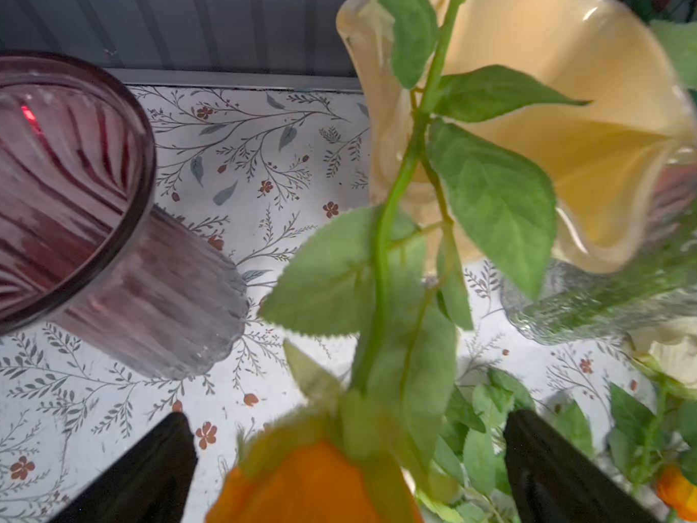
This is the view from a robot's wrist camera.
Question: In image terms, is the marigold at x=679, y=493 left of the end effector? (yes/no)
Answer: no

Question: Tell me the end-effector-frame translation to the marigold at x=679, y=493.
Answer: right 0.260 m, down 0.200 m, forward 0.089 m

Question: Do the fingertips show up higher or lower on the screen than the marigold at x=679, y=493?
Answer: higher

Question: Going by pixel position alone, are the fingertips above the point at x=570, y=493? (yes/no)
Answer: yes

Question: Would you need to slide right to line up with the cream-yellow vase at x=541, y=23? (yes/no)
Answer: yes

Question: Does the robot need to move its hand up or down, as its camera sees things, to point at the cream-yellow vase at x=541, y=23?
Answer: up

